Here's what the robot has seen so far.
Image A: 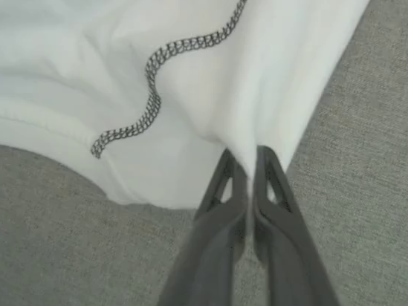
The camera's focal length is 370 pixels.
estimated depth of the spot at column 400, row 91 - 15 cm
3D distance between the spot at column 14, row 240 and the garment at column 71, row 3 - 11 cm
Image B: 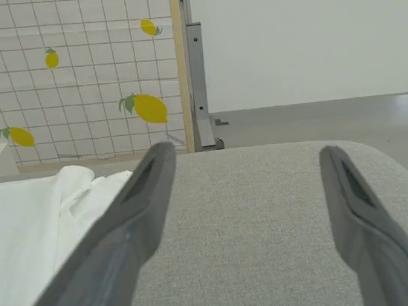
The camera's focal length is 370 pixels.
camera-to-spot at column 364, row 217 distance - 8 cm
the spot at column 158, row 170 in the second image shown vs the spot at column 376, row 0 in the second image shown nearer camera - the spot at column 158, row 170 in the second image shown
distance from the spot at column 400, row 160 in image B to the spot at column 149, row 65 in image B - 74 cm
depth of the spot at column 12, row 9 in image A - 17 cm
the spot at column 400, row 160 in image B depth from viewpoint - 101 cm
